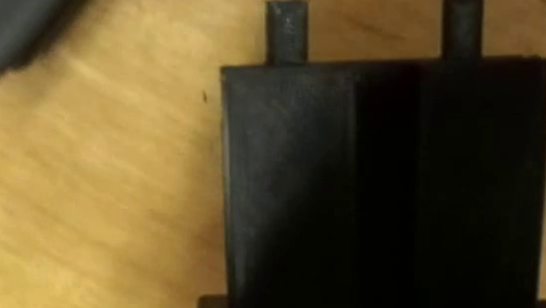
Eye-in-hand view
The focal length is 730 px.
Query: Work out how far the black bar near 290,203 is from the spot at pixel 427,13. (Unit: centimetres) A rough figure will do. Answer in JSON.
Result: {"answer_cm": 12}
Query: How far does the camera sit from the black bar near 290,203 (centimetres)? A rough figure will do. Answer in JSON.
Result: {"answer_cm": 14}
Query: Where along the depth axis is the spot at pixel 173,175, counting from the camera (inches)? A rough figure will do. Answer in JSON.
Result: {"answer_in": 10}
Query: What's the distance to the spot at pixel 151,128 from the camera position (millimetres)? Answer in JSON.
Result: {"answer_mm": 242}
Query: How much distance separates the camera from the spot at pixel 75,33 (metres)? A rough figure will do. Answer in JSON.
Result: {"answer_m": 0.23}
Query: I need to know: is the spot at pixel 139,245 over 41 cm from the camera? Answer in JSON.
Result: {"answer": false}
